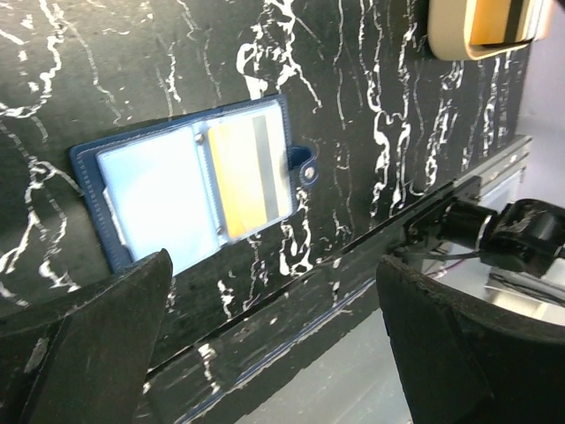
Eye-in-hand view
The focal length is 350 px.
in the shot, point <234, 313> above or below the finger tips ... below
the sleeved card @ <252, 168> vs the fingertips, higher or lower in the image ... higher
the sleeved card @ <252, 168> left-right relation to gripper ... left
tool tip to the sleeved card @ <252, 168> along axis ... 111 mm
